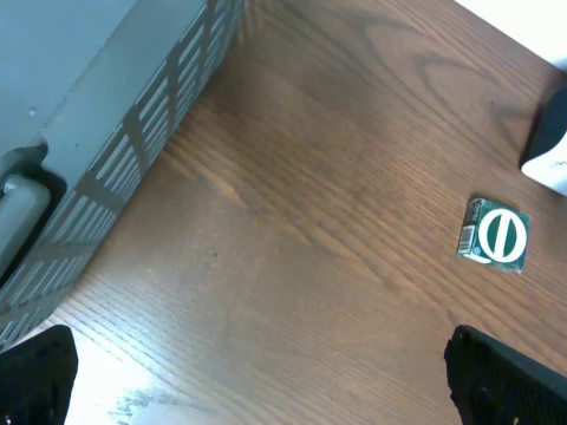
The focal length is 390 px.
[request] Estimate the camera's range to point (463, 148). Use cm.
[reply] 45.4 cm
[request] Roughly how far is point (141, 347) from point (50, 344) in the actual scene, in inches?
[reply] 11.4 in
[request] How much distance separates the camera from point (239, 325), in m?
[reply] 0.371 m
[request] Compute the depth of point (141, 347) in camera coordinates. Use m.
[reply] 0.347 m
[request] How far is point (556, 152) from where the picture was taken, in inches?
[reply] 16.5 in
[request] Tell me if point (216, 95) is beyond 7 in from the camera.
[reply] yep
